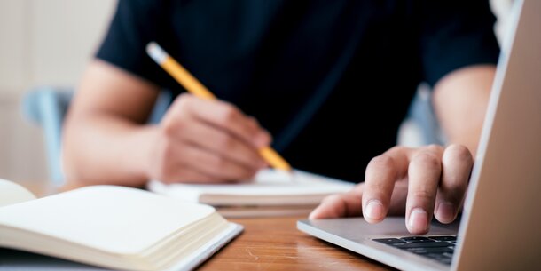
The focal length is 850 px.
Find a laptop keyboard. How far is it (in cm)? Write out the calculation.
Pixel: (426, 246)
Edge pixels: (372, 240), (454, 250)
Size in pixels = sqrt((454 - 372)^2 + (250 - 240)^2) = 83 px
Actual size ≈ 4.8 cm
Distance from the camera = focal length * actual size / size in pixels = 850 * 4.8 / 83 = 49.2 cm
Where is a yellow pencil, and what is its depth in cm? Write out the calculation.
Pixel: (203, 93)
Edge pixels: (148, 43), (290, 170)
Size in pixels = sqrt((290 - 148)^2 + (170 - 43)^2) = 191 px
Actual size ≈ 19.3 cm
Distance from the camera = focal length * actual size / size in pixels = 850 * 19.3 / 191 = 85.9 cm
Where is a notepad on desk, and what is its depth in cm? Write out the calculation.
Pixel: (259, 194)
Edge pixels: (151, 190), (353, 185)
Size in pixels = sqrt((353 - 151)^2 + (190 - 185)^2) = 202 px
Actual size ≈ 16.1 cm
Distance from the camera = focal length * actual size / size in pixels = 850 * 16.1 / 202 = 67.7 cm
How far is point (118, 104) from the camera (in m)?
0.981
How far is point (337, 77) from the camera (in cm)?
99.4
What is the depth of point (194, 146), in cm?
78.1
